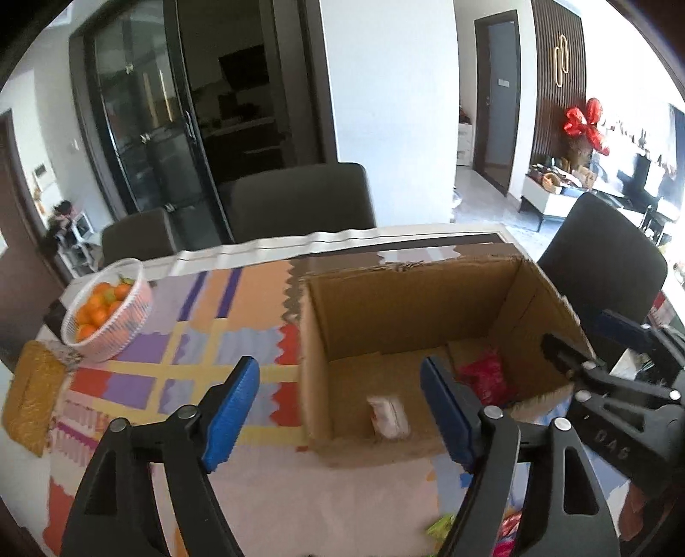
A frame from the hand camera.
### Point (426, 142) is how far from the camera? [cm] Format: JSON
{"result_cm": 107.3}

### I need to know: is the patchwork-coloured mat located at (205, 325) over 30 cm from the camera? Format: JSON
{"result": true}

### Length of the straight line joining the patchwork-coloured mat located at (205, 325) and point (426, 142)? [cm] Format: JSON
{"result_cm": 121.2}

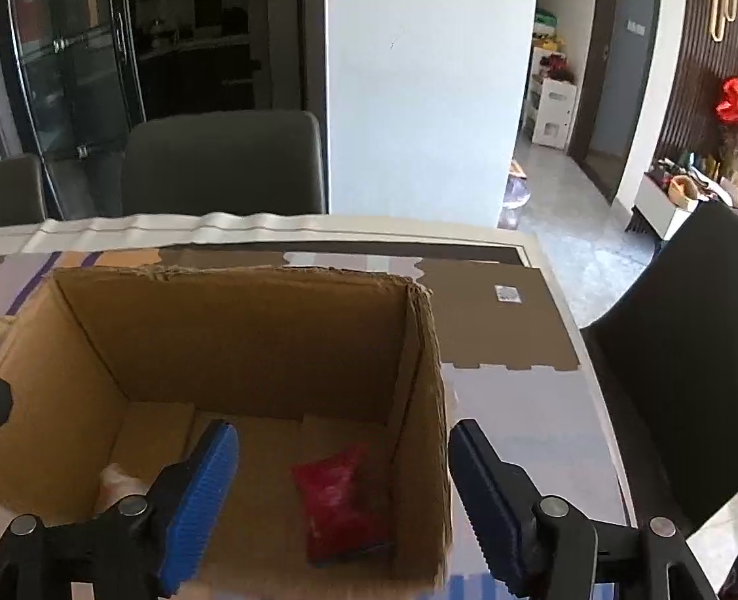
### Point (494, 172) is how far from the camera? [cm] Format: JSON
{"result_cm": 125.2}

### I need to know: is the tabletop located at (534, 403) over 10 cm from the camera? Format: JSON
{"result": true}

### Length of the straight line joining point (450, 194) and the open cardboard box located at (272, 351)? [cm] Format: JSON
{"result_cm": 119.5}

